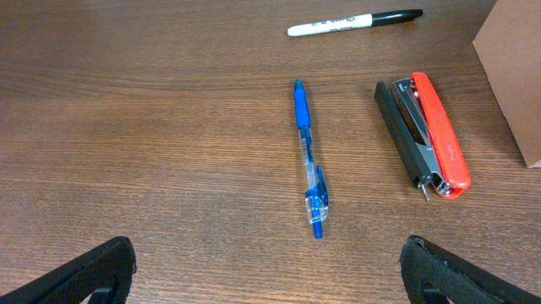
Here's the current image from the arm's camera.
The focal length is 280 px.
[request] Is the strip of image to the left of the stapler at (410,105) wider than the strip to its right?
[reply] Yes.
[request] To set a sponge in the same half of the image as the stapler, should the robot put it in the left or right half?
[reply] Right.
